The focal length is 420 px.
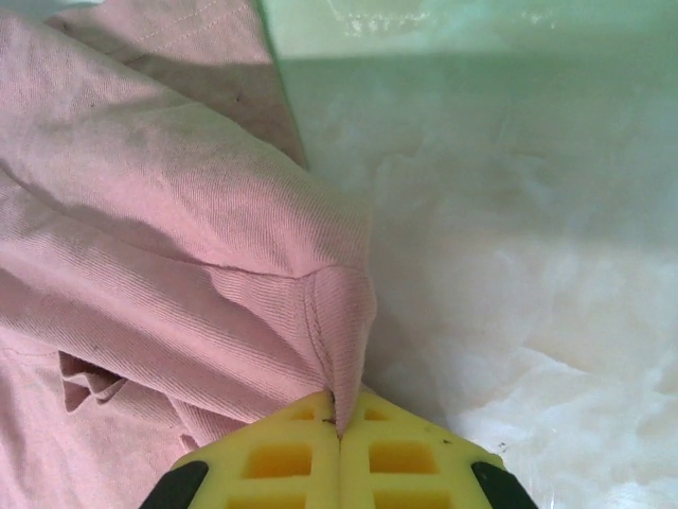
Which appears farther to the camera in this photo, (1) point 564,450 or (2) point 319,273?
(1) point 564,450

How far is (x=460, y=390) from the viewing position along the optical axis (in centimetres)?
15.4

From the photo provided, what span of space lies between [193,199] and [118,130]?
0.046 metres

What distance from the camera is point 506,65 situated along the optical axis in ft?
0.451

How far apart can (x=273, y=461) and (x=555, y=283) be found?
114 mm

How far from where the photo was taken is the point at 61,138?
166 mm

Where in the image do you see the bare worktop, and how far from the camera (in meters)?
(510, 264), 0.145 meters

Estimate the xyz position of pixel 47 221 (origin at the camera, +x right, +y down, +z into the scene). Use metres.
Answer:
(-0.118, -0.015, 0.166)

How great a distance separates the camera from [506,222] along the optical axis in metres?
0.144

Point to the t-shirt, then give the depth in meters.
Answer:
[159, 212], 0.151 meters

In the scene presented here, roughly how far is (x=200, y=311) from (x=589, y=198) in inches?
5.35

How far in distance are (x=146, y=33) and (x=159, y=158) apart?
59 millimetres

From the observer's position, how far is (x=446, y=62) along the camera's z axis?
0.464 feet

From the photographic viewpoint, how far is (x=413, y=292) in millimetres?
154

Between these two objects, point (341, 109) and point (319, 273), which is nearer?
point (319, 273)

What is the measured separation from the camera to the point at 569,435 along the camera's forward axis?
147mm

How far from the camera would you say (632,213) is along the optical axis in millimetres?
134

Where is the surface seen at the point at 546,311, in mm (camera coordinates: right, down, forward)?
(72, 18, 144)
